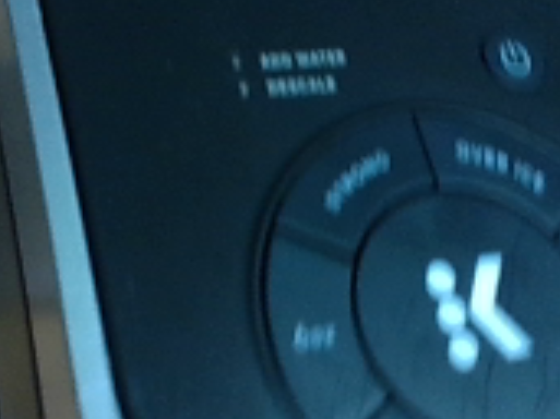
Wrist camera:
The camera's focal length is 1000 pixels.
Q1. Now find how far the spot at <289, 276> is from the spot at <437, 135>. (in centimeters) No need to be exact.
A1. Approximately 4 centimeters.

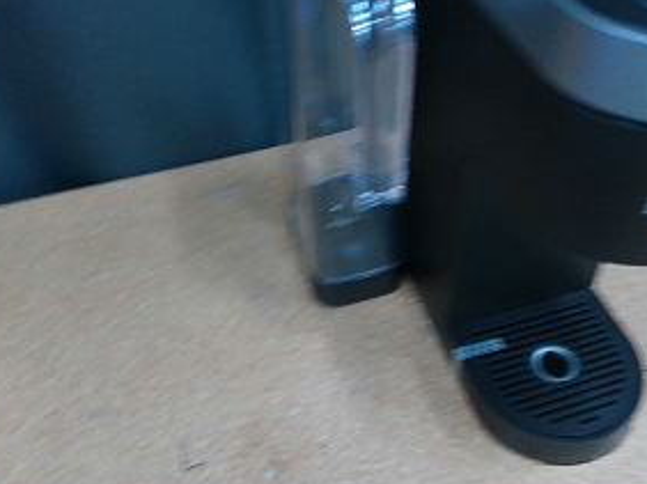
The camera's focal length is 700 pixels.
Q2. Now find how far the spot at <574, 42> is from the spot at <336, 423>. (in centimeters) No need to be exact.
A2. Approximately 31 centimeters.

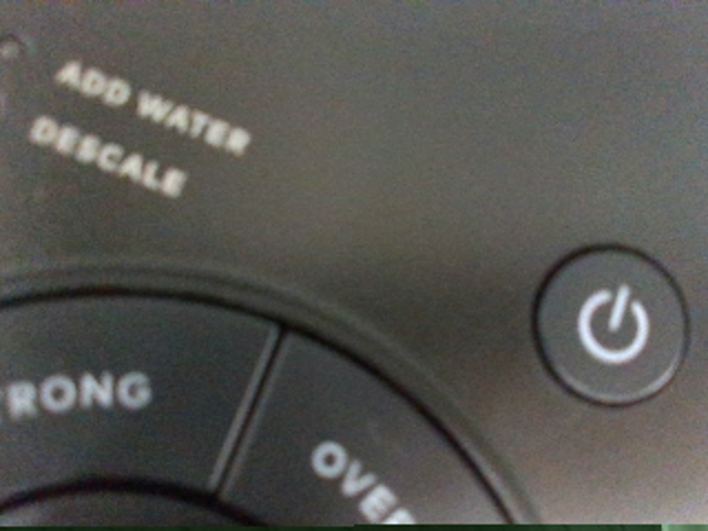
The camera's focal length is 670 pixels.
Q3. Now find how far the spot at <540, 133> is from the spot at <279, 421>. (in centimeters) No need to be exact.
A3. Approximately 3 centimeters.

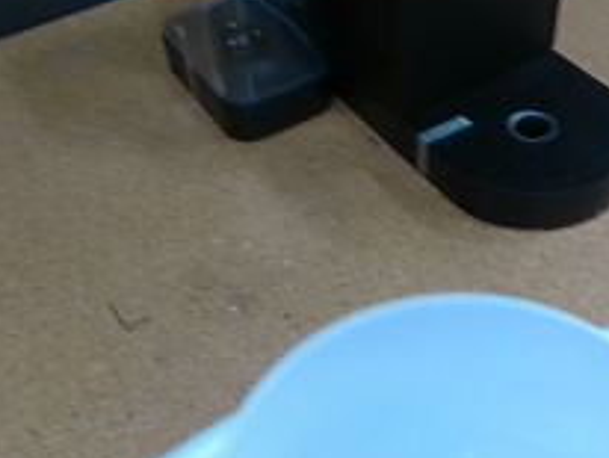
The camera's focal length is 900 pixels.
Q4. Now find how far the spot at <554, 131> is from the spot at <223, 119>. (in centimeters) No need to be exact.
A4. Approximately 21 centimeters.

